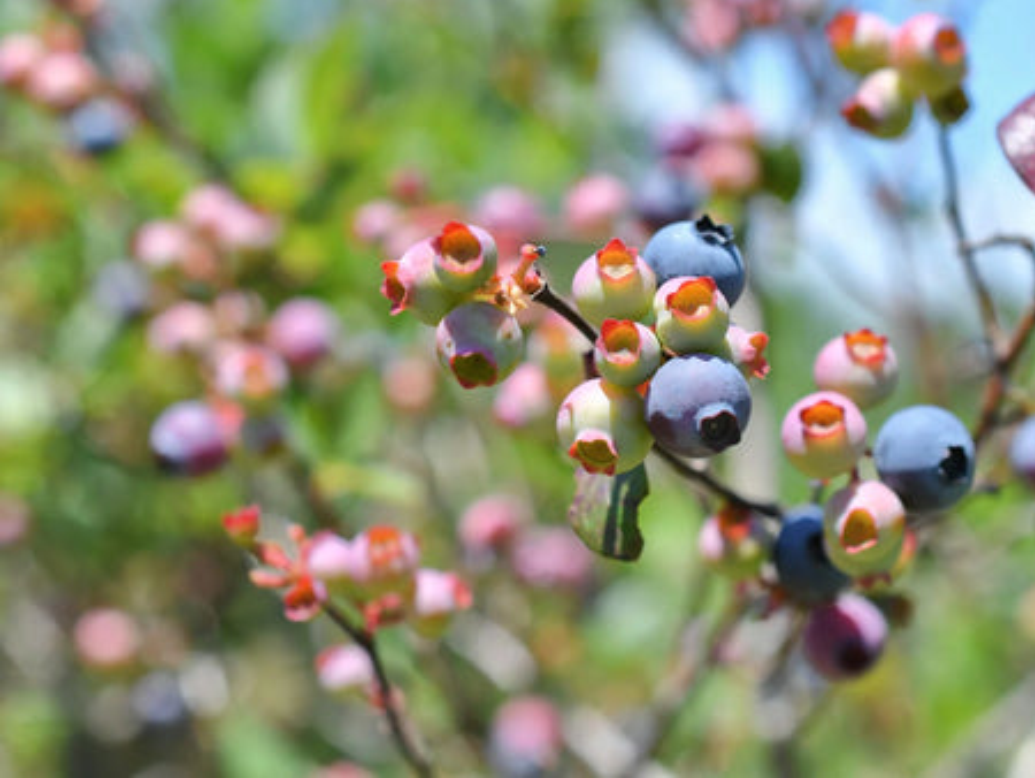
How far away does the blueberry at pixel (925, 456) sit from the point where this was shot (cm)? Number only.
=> 21.9
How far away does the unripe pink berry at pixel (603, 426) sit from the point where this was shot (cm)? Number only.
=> 20.5
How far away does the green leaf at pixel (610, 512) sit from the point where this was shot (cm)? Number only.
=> 21.7
